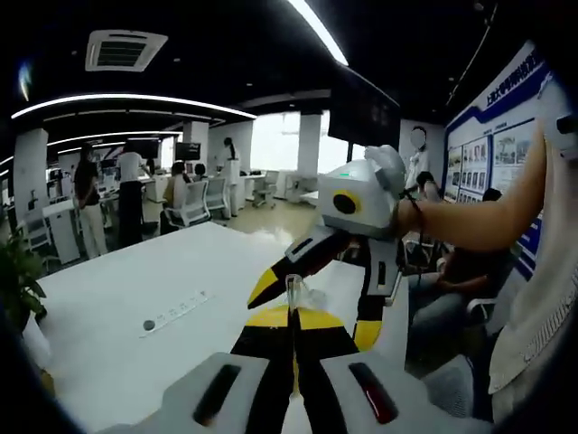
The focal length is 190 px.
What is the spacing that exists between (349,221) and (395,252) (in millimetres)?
55

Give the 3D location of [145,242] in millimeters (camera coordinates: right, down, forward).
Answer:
(-779, 136, 788)

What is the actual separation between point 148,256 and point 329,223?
84.9 centimetres

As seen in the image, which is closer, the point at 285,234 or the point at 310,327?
the point at 310,327

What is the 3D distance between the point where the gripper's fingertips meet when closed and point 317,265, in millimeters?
88

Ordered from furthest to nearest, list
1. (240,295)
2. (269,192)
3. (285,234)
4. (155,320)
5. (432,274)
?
(269,192)
(285,234)
(432,274)
(240,295)
(155,320)

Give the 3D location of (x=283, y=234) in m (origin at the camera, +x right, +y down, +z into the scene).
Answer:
(-0.161, 0.289, 3.148)

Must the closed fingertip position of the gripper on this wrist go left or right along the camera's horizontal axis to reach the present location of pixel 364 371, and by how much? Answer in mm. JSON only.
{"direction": "right", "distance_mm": 26}

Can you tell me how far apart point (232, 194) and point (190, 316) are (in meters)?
3.530

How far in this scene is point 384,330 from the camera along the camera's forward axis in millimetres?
415

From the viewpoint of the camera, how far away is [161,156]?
552.3 centimetres

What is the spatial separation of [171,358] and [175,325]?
110 millimetres

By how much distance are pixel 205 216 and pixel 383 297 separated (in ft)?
8.924

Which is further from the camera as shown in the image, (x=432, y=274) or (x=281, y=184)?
(x=281, y=184)

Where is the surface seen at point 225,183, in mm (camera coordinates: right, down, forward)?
(-1110, -558, 2981)

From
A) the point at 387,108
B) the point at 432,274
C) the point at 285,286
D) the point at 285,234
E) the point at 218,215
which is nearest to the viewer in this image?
the point at 285,286

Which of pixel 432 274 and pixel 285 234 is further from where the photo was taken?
pixel 285 234

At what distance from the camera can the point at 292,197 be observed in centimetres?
499.9

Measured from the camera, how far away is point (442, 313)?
71.6 centimetres

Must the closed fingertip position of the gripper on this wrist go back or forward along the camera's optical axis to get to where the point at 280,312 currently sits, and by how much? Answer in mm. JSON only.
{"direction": "back", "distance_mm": 29}

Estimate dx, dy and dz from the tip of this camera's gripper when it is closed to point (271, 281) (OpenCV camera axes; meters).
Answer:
(-0.020, 0.016, 0.065)

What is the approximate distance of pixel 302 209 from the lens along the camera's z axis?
4813 millimetres

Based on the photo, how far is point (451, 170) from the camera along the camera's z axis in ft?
9.362

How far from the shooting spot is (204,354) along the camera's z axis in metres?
0.315

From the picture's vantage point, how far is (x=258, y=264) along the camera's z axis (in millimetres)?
747

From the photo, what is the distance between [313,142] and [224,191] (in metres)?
2.940

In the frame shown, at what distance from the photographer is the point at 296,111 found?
4850mm
